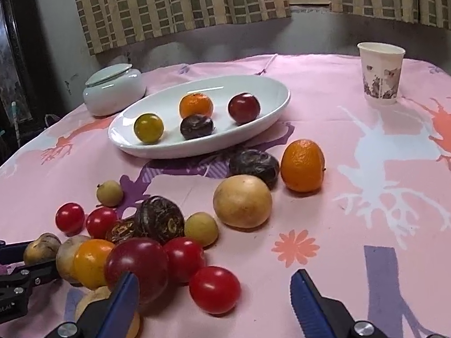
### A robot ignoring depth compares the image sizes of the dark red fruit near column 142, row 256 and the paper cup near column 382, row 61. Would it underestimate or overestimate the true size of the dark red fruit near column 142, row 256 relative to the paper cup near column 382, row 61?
overestimate

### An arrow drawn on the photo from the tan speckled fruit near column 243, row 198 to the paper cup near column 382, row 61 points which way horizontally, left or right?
right

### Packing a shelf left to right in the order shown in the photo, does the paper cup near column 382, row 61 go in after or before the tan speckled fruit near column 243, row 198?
after

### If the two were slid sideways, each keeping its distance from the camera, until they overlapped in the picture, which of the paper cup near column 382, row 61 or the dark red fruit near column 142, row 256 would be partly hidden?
the paper cup

